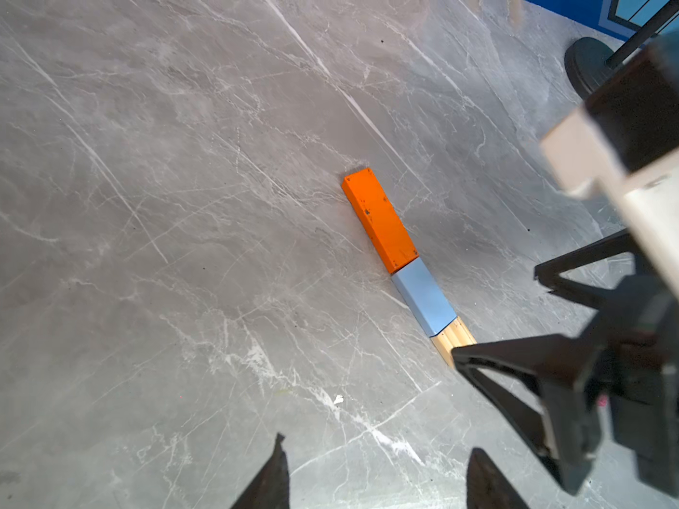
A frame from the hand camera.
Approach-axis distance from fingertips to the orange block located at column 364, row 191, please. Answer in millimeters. ~230 mm
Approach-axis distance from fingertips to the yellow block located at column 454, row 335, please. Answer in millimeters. ~170 mm
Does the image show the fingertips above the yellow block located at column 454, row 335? No
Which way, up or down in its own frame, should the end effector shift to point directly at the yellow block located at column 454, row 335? Down
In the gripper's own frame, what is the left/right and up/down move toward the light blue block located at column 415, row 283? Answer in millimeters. 29 mm to the right / 39 mm down
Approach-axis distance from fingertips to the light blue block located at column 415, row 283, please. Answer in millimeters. ~190 mm
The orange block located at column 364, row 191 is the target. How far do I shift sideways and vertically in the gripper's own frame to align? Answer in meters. 0.016 m to the left / 0.027 m up
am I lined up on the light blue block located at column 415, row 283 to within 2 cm No
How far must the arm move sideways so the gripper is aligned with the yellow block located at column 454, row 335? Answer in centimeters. 6.3 cm to the right
